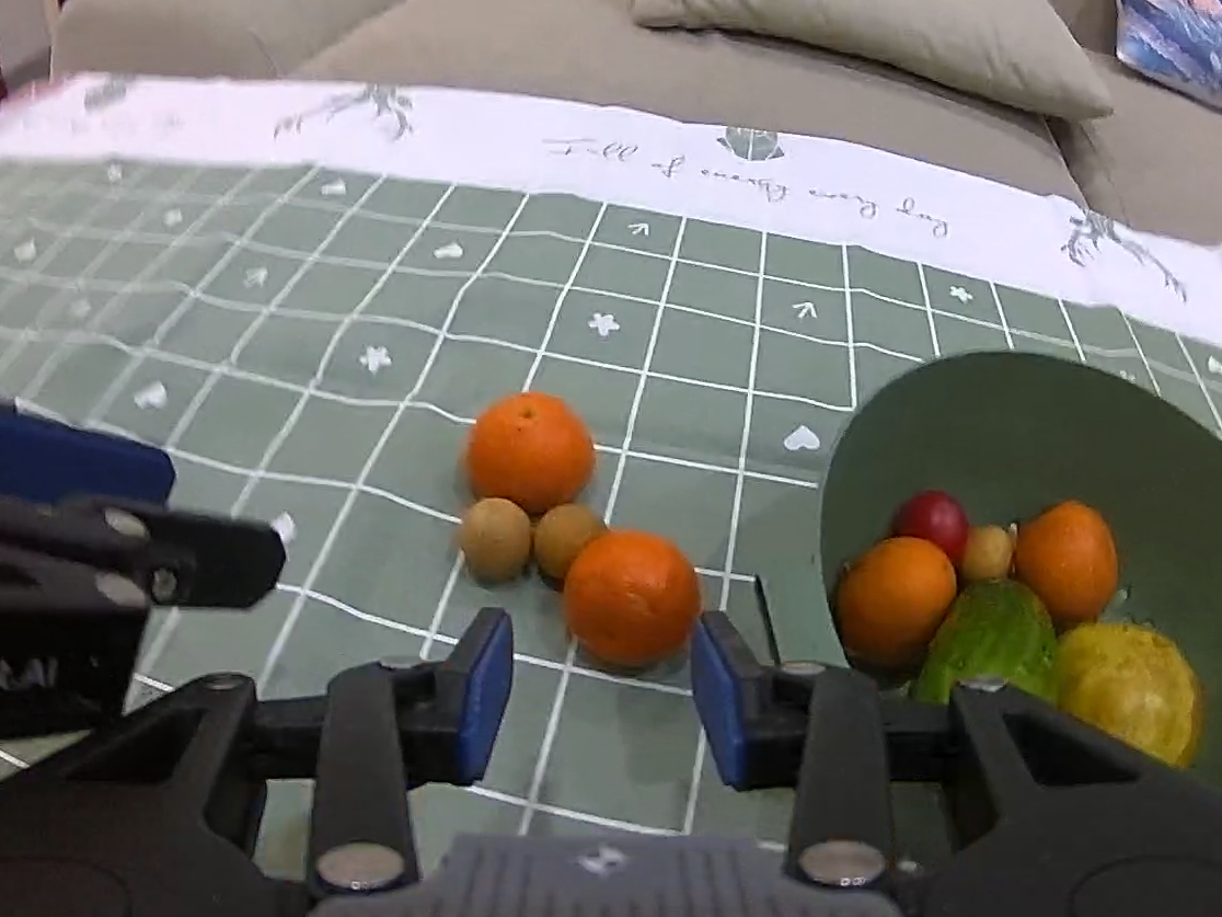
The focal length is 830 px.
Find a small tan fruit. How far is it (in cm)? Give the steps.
Pixel: (497, 528)
Opposite edges: (494, 497), (494, 583)
Apparent size = 583 - 497 = 86 px
Actual size: about 2.9 cm
Depth = focal length * actual size / apparent size = 830 * 2.9 / 86 = 28.0 cm
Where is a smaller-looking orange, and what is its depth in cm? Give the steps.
Pixel: (631, 593)
Opposite edges: (601, 661), (659, 535)
Apparent size = sqrt((659 - 601)^2 + (661 - 535)^2) = 139 px
Actual size: about 4.3 cm
Depth = focal length * actual size / apparent size = 830 * 4.3 / 139 = 25.7 cm
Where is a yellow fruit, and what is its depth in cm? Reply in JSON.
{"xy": [1123, 681], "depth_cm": 19.9}
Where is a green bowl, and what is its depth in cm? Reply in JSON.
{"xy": [1014, 434], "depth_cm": 27.9}
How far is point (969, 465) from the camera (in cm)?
28.4
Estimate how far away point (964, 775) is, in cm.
7.4
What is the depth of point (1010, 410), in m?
0.274
